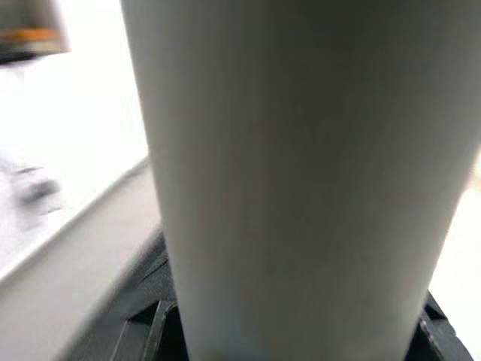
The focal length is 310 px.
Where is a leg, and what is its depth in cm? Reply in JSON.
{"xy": [301, 172], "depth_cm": 4.1}
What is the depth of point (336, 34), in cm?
3.4
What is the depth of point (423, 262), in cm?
5.3
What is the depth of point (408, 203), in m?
0.045
